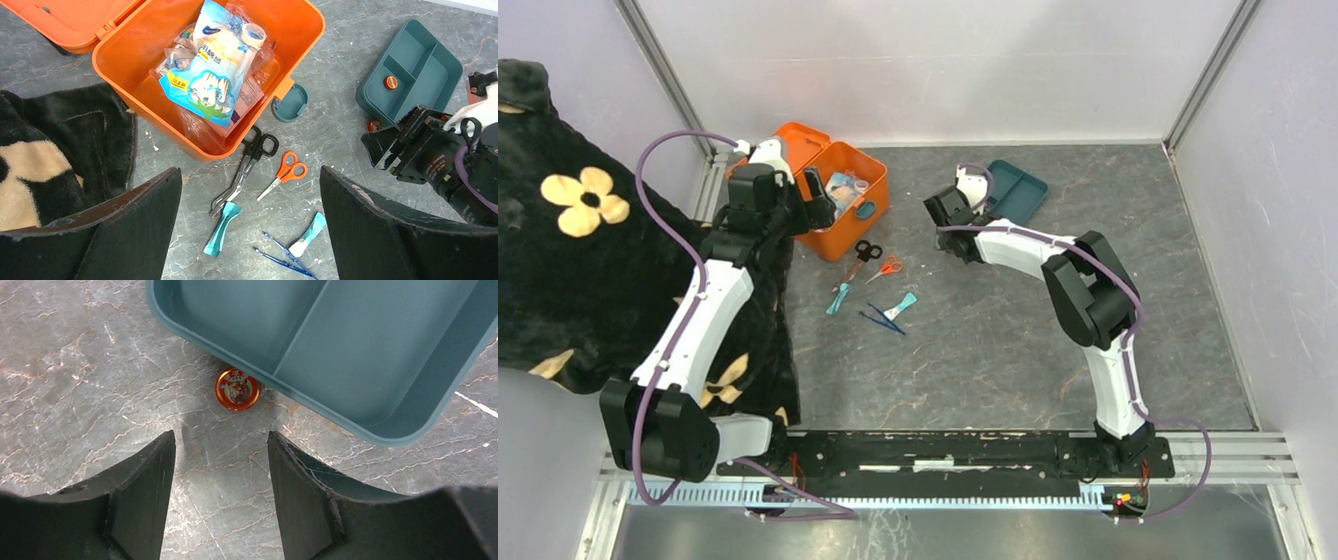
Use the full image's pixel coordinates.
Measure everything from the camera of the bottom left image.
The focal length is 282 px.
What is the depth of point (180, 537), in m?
0.176
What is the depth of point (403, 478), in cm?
16.5
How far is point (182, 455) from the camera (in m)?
0.171
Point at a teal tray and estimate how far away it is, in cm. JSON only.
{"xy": [339, 333], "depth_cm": 15.8}
